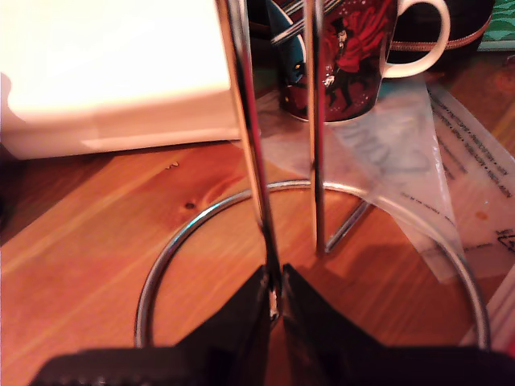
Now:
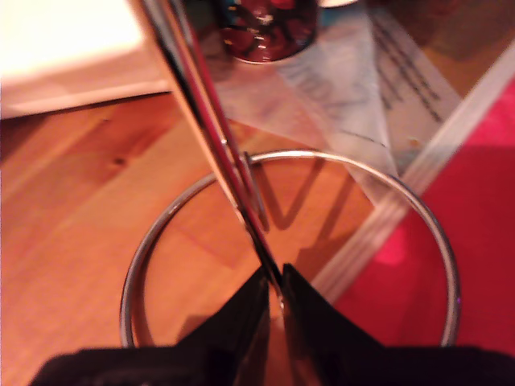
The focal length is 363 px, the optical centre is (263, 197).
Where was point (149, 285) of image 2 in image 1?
hidden
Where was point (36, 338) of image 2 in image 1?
out of view
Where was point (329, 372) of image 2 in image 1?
on the gripper
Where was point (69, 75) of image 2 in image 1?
[156, 114]
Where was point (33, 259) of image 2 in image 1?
[93, 305]
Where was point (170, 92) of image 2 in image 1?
[241, 142]
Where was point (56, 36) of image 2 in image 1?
[155, 73]
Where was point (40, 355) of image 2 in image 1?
out of view
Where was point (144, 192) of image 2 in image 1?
[221, 238]
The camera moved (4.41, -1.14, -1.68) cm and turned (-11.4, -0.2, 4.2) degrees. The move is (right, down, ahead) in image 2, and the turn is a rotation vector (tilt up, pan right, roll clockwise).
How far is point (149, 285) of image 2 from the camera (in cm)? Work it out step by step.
In image 1: hidden, so can't triangulate
Depth ≈ 16.5 cm
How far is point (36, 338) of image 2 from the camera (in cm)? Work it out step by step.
In image 1: out of view, so can't triangulate
Depth ≈ 15.8 cm
